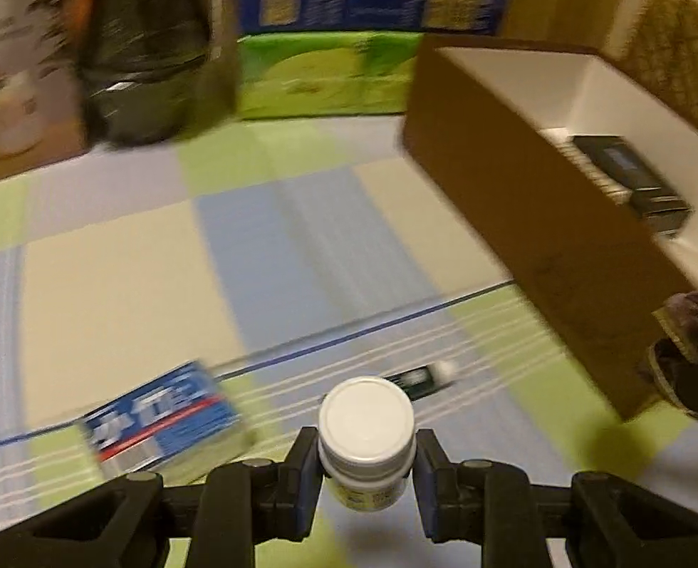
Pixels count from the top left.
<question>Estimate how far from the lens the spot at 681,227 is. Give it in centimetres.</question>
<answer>Close to 44.9 cm.</answer>
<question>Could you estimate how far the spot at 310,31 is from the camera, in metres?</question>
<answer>Roughly 0.448 m.</answer>
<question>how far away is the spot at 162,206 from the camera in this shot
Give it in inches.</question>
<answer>The camera is 15.8 in from the spot at 162,206.</answer>
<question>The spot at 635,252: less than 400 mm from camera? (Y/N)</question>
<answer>Y</answer>
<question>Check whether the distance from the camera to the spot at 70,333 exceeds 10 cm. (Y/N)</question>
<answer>Y</answer>
